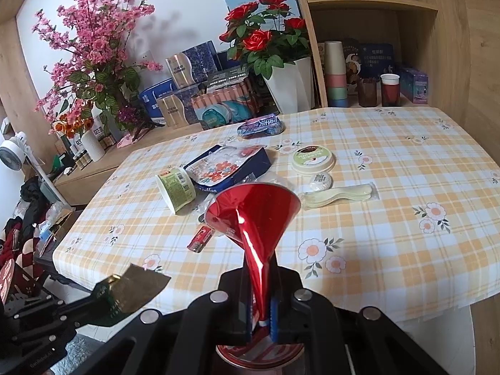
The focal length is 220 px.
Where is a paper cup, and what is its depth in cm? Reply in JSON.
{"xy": [174, 183], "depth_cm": 38.5}
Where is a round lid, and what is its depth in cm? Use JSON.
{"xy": [312, 159], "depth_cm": 41.2}
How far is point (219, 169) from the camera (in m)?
0.432
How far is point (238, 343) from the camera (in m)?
0.064
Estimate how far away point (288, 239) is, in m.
0.315
